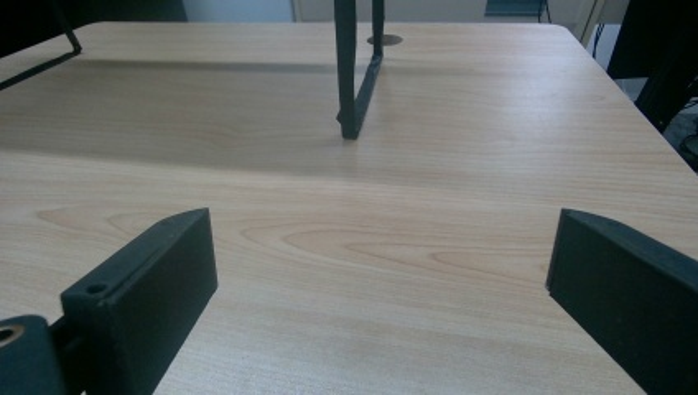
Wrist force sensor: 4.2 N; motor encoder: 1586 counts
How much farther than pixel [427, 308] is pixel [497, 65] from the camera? Estimated 26.0cm.
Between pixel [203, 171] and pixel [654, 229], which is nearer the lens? Pixel [654, 229] is in front.
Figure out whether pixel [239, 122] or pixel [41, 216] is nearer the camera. Pixel [41, 216] is in front.
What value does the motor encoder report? The motor encoder reports 1586 counts.
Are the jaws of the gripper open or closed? The jaws of the gripper are open.
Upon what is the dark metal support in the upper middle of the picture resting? On the wood-grain tabletop.
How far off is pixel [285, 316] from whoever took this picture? Close to 18.4cm.
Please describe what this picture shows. The picture shows a light wood-grain tabletop seen between two dark gripper jaws, with dark metal frame-like supports standing on the table and a round fitting near its far edge.
